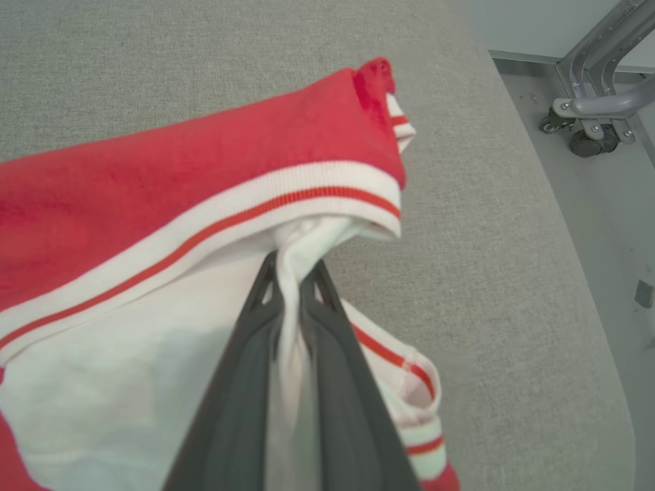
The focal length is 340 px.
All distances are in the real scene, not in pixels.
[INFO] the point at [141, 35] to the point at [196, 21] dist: 3.9 centimeters
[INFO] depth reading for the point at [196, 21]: 22.3 centimeters
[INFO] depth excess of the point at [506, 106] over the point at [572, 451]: 8.2 centimeters
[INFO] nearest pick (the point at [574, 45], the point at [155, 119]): the point at [155, 119]
